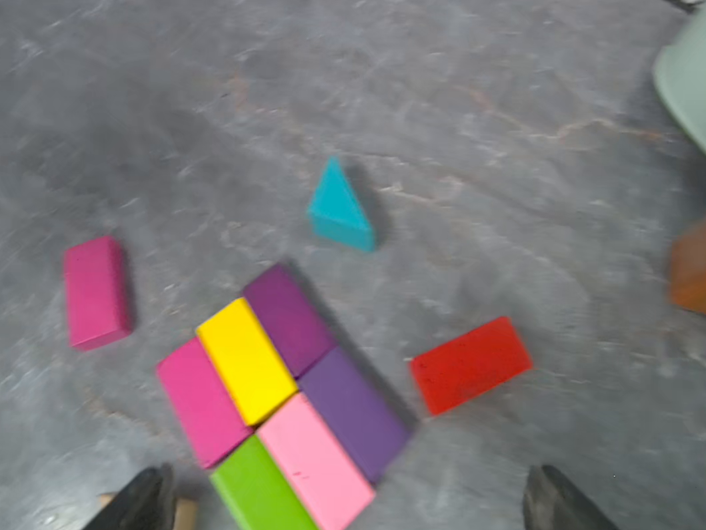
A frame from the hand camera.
- Point (129, 474) — depth?
- 24.9 cm
- 30 cm: is point (363, 478) farther than that from the camera?
- no
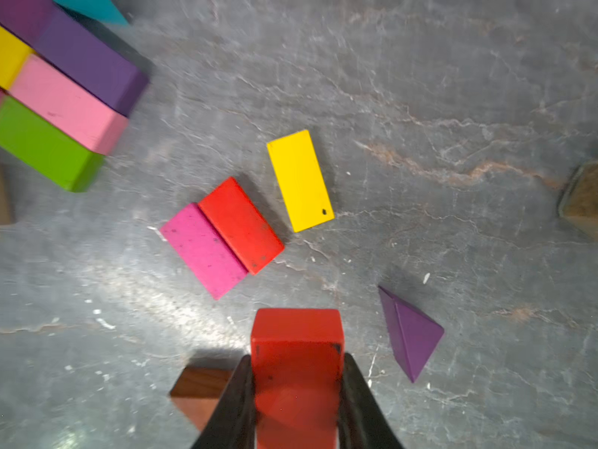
- Point (19, 304) — depth?
- 17.9 cm
- 10 cm: is point (188, 144) farther than that from the camera?
- yes
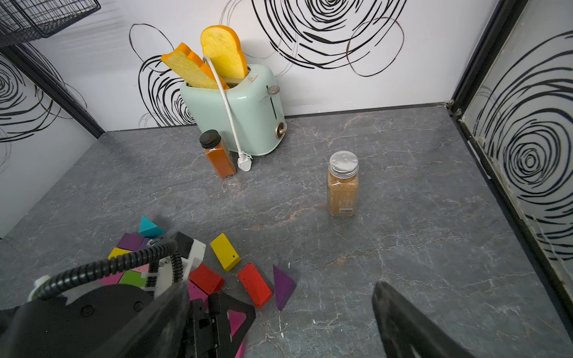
- Point (52, 237) — depth?
- 49.2 cm
- 33 cm: is point (178, 172) farther than that from the camera?
- yes
